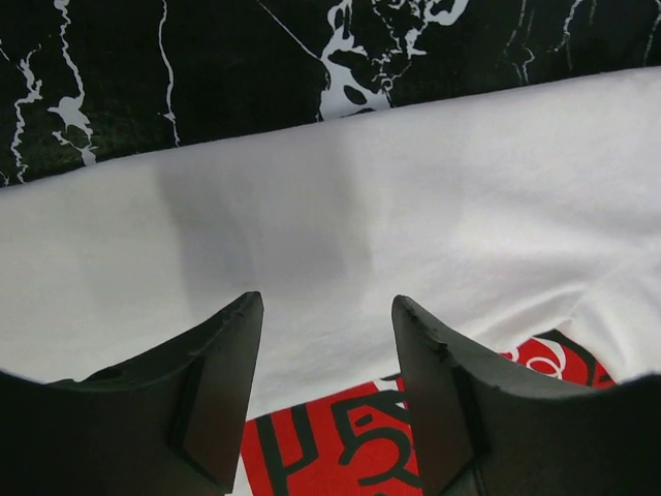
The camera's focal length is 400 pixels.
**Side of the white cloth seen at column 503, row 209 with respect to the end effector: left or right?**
Right.

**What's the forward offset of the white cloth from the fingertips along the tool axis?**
About 4.8 centimetres.

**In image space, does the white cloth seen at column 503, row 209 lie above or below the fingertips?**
Above.

